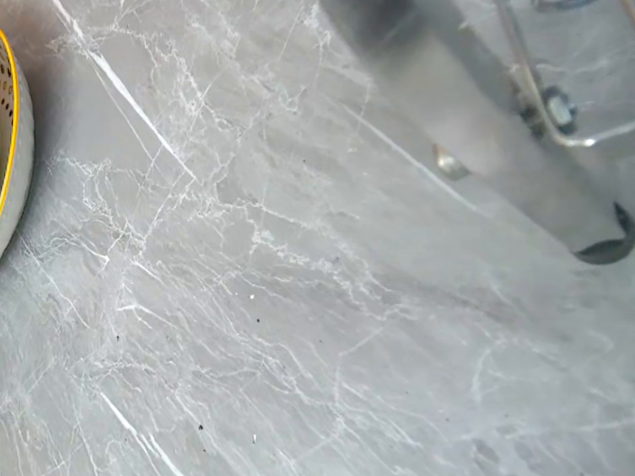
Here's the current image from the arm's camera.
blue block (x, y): not in view
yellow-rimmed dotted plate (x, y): (8, 125)
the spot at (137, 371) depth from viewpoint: 26.6 cm
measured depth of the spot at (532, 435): 18.4 cm
